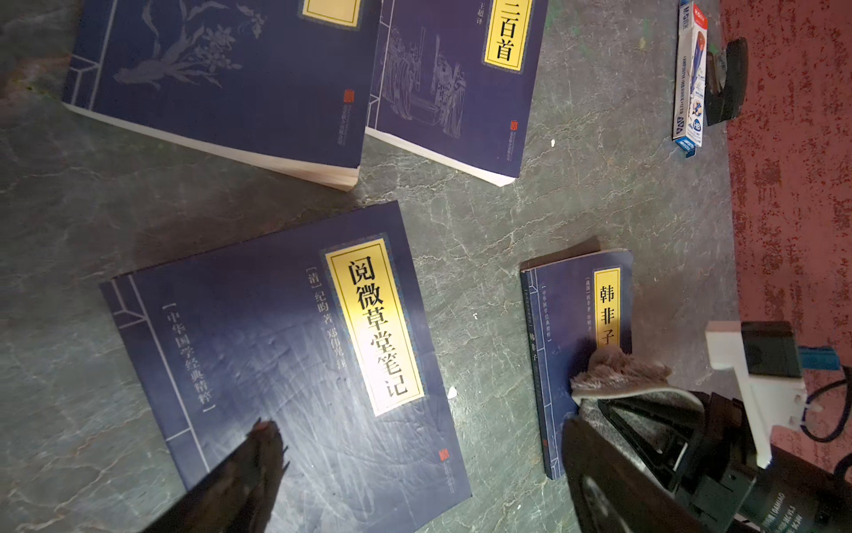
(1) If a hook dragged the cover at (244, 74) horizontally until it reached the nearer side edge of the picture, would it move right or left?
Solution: left
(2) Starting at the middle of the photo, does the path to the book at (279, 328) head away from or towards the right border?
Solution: away from
